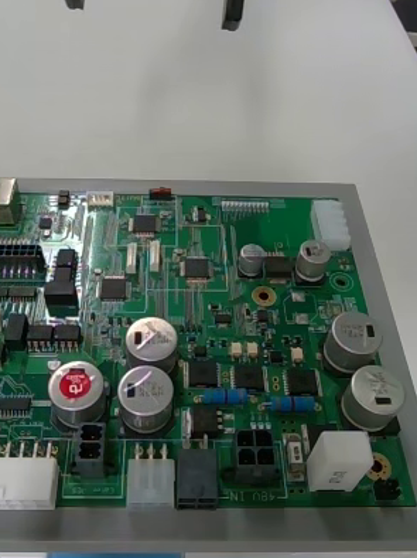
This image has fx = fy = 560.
<question>how far away is the point at x=84, y=295 from the camera in this shot
Reply in plain English.</question>
<answer>The camera sees the point at x=84, y=295 at a depth of 21.9 centimeters.</answer>
<question>The point at x=31, y=68 nearer to the lens than the point at x=361, y=292?</question>
<answer>nope</answer>
<question>What's the camera's distance to the point at x=163, y=167? Reply in plain English.</question>
<answer>The point at x=163, y=167 sits 51.2 centimeters from the camera.</answer>
<question>In the actual world, the point at x=84, y=295 is how far from the point at x=183, y=374? Reply in plain English.</question>
<answer>Measured in 3D, the distance from the point at x=84, y=295 to the point at x=183, y=374 is 5.3 centimeters.</answer>
<question>What's the straight distance from the point at x=361, y=292 over to the point at x=40, y=232? Reply in plain English.</question>
<answer>The estimated distance from the point at x=40, y=232 to the point at x=361, y=292 is 13.7 centimeters.</answer>
